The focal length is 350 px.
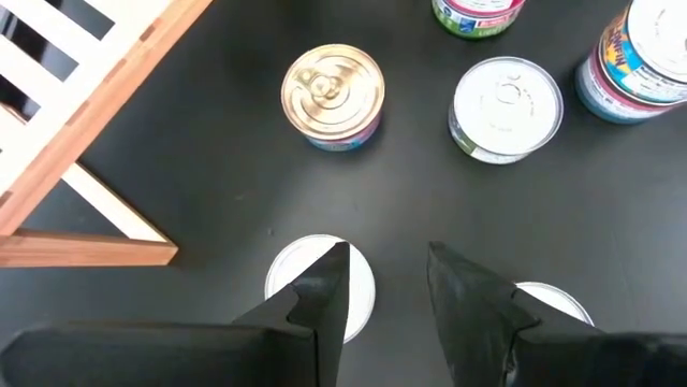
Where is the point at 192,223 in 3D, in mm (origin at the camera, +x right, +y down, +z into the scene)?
(-142, 25, 320)

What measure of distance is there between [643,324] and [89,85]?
406 millimetres

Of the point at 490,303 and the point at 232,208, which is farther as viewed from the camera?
the point at 232,208

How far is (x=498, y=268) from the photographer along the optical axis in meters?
0.292

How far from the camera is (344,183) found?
31.6 centimetres

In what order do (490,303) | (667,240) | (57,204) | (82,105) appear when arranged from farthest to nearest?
1. (57,204)
2. (667,240)
3. (82,105)
4. (490,303)

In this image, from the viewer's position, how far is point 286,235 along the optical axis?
1.021 ft

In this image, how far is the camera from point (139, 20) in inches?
6.47

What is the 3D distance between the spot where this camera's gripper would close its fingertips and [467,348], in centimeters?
4.1

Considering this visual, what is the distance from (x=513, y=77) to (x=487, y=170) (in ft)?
0.260

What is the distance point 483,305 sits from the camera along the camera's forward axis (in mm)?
68

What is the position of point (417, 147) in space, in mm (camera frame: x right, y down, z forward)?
(64, -44, 316)

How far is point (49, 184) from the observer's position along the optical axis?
172 millimetres

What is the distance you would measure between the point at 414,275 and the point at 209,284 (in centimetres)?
18.1

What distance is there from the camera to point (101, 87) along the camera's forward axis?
0.539ft

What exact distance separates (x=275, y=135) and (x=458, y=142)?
0.168 m

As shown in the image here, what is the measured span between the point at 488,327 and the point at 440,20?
33.0 centimetres

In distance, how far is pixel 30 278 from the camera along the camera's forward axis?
0.322 metres

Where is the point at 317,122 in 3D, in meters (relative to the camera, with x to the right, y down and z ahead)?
(-0.024, -0.060, 0.282)

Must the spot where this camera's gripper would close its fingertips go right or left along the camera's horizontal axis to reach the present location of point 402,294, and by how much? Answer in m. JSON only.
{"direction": "right", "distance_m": 0.037}

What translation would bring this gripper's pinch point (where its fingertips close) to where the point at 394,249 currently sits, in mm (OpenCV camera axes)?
(31, 27, 192)

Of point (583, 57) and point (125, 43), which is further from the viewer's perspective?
point (583, 57)

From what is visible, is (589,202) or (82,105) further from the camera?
(589,202)

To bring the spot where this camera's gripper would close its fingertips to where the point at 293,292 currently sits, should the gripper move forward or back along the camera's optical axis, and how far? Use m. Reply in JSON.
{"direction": "back", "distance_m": 0.041}

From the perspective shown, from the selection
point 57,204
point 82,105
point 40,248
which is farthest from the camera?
point 57,204

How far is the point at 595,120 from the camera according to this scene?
308 mm

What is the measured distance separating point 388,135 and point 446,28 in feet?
0.397
